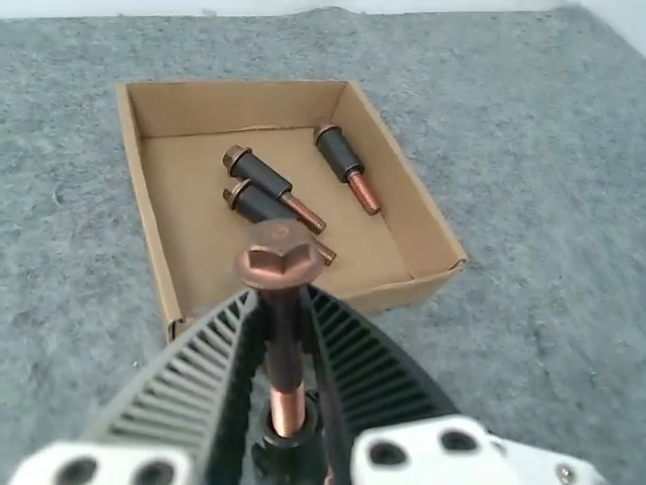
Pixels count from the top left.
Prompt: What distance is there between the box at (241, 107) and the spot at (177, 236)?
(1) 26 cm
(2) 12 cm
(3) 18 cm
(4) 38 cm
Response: (2)

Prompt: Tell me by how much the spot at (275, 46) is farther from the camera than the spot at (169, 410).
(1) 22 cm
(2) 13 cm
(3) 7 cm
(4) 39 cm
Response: (4)

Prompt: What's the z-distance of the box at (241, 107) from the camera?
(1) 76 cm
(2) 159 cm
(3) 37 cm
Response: (3)

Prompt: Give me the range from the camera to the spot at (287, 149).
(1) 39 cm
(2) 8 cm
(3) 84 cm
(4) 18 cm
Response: (1)

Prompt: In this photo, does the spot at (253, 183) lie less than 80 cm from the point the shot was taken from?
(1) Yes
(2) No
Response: (1)

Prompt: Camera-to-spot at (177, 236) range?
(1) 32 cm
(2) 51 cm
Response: (1)

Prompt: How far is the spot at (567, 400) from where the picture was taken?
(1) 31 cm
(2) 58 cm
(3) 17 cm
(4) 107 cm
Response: (1)

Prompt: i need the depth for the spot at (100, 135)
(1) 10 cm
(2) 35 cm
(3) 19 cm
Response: (2)

